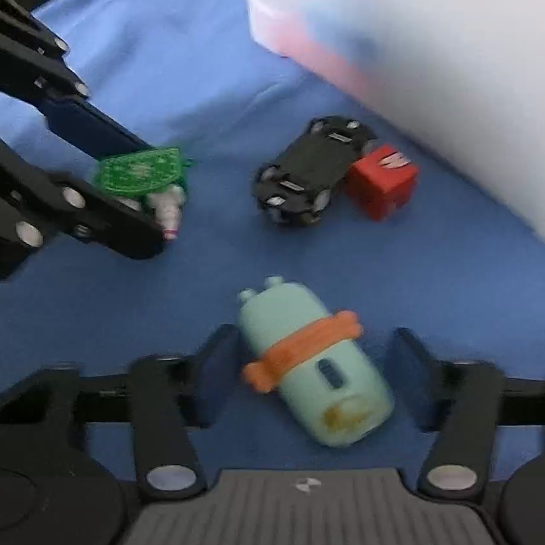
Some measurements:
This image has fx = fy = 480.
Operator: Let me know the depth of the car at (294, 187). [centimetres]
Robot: 18.3 centimeters
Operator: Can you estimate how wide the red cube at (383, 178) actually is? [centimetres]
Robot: 2.7 centimeters
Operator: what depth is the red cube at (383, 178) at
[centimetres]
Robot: 18.4 centimeters
